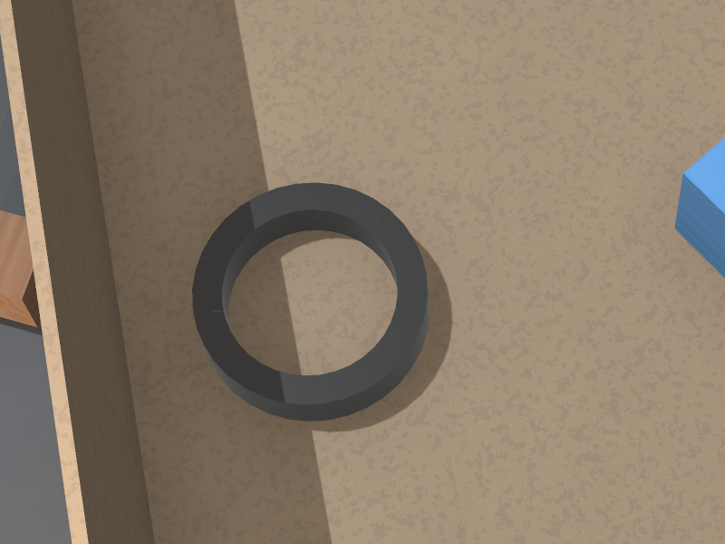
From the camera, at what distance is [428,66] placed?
1.124 m

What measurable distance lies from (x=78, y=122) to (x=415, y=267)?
15.9 centimetres

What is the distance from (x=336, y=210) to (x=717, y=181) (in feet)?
0.547

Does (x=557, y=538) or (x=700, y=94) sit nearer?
(x=557, y=538)

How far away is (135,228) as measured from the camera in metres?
1.105

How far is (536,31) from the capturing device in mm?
1127

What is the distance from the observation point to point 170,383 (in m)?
1.078

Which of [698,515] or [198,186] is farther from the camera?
[198,186]

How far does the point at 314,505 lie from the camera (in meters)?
1.055

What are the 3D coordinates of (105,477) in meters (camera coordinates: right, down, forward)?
(-0.095, 0.076, 0.917)

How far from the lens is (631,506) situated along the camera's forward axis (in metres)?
1.046

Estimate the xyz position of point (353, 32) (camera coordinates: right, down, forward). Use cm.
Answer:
(-0.4, -11.0, 113.3)

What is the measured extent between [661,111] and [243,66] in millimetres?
191

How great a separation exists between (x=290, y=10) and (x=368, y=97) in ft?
0.189

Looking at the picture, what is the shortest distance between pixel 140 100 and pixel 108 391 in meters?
0.191

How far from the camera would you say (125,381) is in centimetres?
106.0

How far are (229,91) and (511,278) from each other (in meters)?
0.158

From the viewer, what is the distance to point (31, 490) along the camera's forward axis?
106.9 cm

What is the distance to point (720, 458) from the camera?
1.051 meters

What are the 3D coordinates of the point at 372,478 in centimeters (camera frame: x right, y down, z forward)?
(0.4, 8.8, 105.8)
